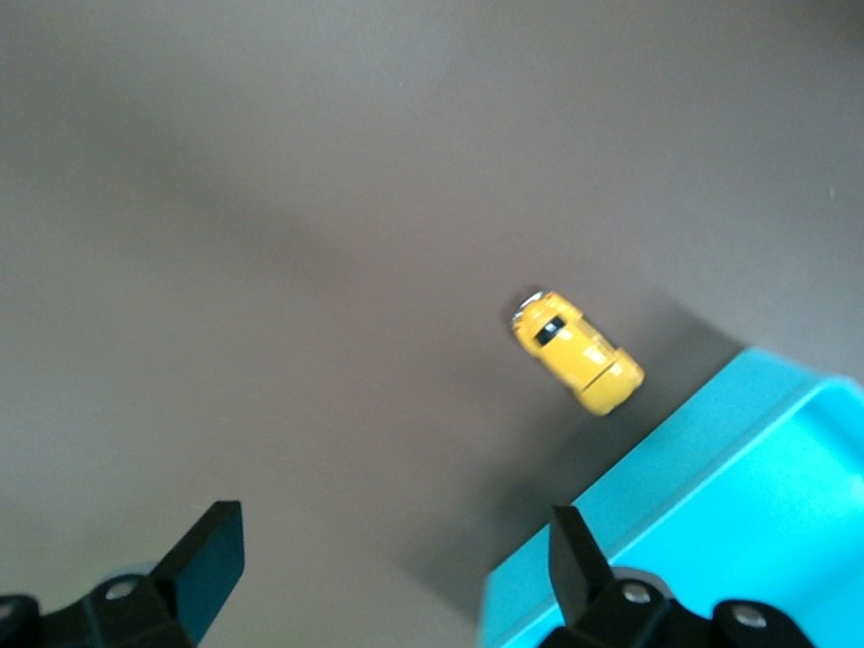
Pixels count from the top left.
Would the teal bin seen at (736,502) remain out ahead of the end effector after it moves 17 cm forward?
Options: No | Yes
Yes
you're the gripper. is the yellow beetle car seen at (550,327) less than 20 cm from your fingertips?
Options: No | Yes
No
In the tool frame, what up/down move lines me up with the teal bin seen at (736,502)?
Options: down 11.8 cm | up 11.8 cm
down 11.8 cm
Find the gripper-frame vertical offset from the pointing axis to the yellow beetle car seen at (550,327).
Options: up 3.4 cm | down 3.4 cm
up 3.4 cm
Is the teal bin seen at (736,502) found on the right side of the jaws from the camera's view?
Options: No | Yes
Yes
